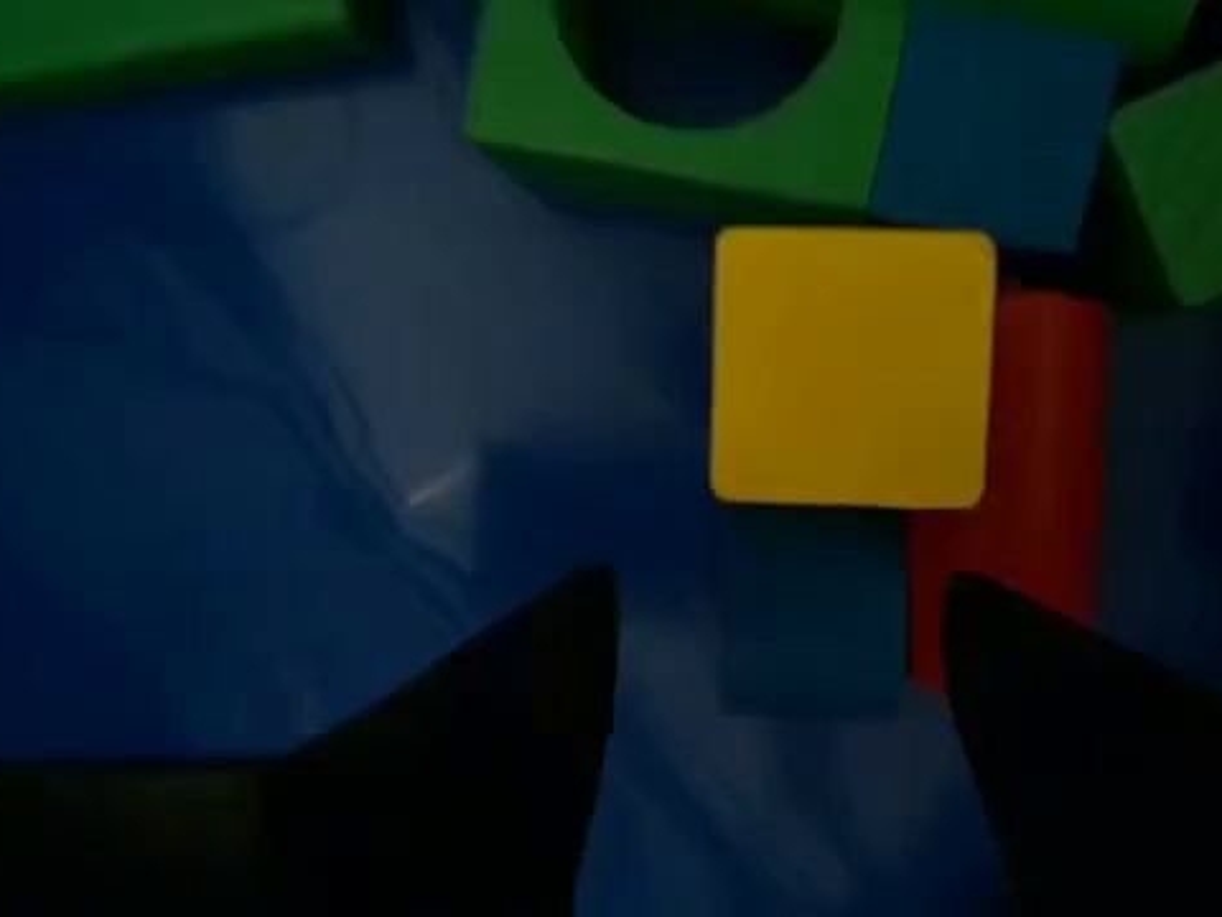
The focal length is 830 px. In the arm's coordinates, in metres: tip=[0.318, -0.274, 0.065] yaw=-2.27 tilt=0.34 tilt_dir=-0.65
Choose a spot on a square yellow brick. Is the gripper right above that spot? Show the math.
Square yellow brick: at (851, 365)
Spot straight below the gripper: (775, 578)
Offset right in the image ≈ 0.006 m
Offset up in the image ≈ 0.029 m
Image right, in the arm's axes = (cos(yaw), sin(yaw)) = (cos(-2.27), sin(-2.27)) = (-0.644, -0.765)
Image up, in the arm's axes = (-sin(yaw), cos(yaw)) = (0.765, -0.644)
Move = offset right × image right + offset up × image up = 0.006 × (-0.644, -0.765) + 0.029 × (0.765, -0.644) = (0.018, -0.023) m
New position = tip + move = (0.318, -0.274) + (0.018, -0.023) = (0.336, -0.297) m
Length of the move = √(0.018² + (-0.023)²) = 0.029 m
Lined up (within 0.02 m)? 0.029 ≥ 0.02, so no
